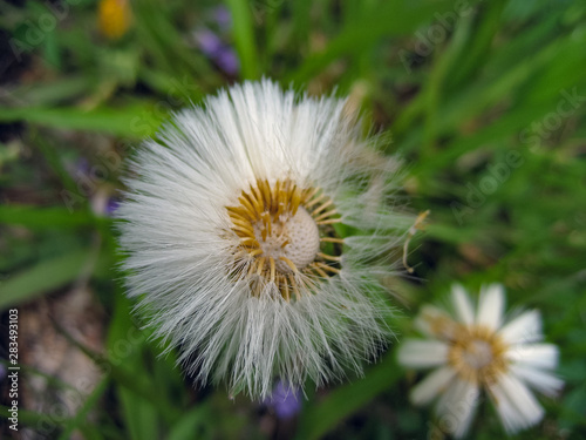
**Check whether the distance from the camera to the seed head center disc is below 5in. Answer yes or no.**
yes

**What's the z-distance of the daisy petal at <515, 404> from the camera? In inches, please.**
4.2

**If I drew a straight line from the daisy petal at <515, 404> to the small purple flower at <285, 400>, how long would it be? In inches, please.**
1.5

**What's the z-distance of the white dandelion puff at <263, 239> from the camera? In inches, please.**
3.3

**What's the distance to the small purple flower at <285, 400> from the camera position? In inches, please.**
4.5

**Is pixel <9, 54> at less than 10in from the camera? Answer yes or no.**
yes

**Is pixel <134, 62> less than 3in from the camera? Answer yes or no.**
no

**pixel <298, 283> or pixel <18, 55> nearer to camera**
pixel <298, 283>

